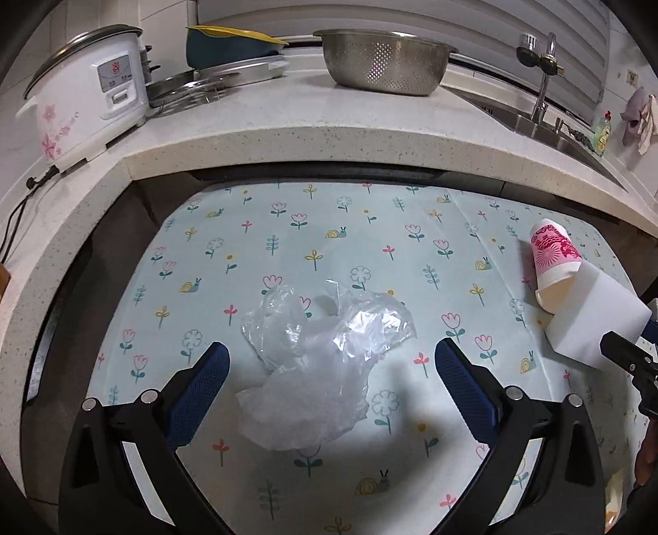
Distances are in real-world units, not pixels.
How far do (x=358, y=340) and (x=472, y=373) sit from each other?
5.8 centimetres

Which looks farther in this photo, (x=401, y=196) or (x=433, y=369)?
(x=401, y=196)

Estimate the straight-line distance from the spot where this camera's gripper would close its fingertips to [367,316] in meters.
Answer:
0.022

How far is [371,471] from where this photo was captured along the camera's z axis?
0.104m

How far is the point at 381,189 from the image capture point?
267 mm

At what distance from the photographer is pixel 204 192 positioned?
27.6 centimetres

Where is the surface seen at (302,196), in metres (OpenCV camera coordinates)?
(-0.029, -0.075, 0.261)

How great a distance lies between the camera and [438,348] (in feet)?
0.348

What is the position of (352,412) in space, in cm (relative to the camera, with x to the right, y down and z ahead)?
(1.0, 6.2, 9.5)

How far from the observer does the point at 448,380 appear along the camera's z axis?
9.3 centimetres

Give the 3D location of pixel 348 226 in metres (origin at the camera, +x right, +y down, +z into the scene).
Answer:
(0.017, -0.038, 0.230)

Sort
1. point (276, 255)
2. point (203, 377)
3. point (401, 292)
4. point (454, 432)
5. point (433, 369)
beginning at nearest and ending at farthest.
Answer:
point (203, 377), point (454, 432), point (433, 369), point (401, 292), point (276, 255)

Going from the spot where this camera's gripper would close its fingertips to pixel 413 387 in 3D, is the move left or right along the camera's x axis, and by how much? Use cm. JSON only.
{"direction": "right", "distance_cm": 5.1}

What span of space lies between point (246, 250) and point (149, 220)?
23.4 cm

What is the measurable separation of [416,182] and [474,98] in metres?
0.607

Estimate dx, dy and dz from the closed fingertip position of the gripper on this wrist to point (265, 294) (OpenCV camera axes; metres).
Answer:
(-0.048, -0.015, 0.053)

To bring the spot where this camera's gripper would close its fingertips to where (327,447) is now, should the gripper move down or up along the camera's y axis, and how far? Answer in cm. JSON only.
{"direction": "down", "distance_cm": 6.4}

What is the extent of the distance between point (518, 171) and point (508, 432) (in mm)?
312

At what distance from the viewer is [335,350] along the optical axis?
4.26 inches

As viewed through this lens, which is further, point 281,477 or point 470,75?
point 470,75

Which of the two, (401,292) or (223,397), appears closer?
(223,397)

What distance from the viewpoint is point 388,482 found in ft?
0.322

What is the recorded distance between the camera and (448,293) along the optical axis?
0.179 m

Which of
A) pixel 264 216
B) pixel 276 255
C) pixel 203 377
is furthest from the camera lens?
pixel 264 216

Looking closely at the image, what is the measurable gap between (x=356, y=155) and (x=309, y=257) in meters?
0.121

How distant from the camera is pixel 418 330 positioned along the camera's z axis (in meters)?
0.161

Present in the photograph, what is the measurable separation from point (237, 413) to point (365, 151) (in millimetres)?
251
